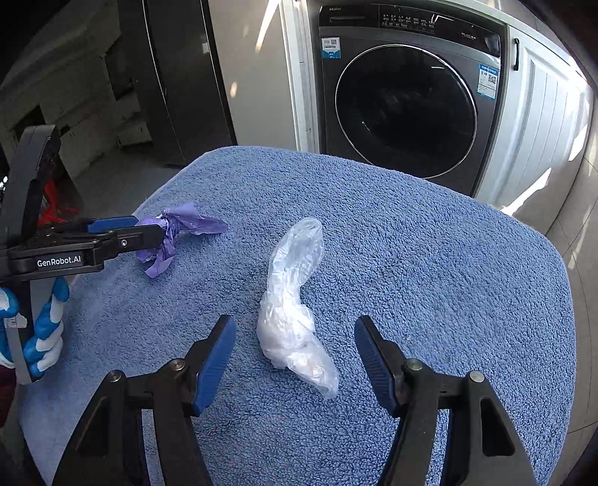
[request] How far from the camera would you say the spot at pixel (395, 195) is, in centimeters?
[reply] Approx. 22.4 cm
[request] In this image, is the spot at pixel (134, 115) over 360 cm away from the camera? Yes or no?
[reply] No
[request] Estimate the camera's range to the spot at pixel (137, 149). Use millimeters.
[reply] Approx. 2130 mm
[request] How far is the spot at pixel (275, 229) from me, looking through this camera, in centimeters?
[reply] Approx. 20.9 cm
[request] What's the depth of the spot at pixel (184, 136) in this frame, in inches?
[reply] Approx. 45.0 in
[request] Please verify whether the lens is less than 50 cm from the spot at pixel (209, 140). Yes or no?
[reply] No
